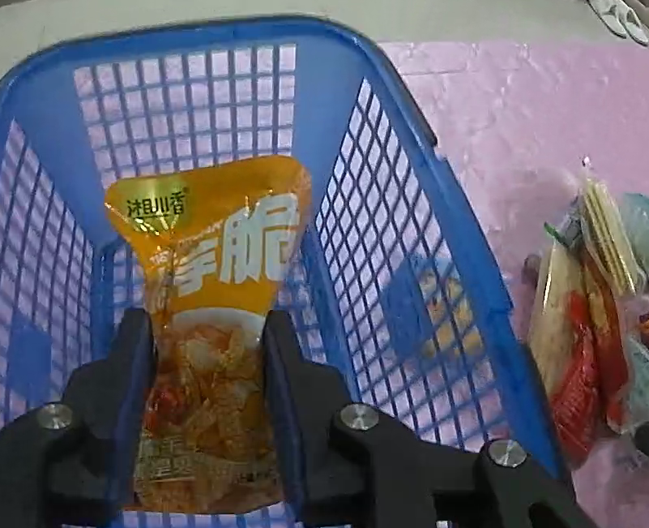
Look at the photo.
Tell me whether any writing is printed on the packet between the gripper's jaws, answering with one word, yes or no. Yes
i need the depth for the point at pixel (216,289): 118 millimetres.
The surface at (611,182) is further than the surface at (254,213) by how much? 242 millimetres.
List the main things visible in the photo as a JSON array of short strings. ["blue plastic basket", "orange food packet", "black gripper jaws", "pink surface", "pile of packaged items", "pair of white footwear"]
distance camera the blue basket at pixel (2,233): 159 millimetres.
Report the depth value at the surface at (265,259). 125 millimetres.
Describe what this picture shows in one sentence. A black gripper holds an orange food packet over a blue plastic basket on a pink surface, with a pile of other packaged items to the right.
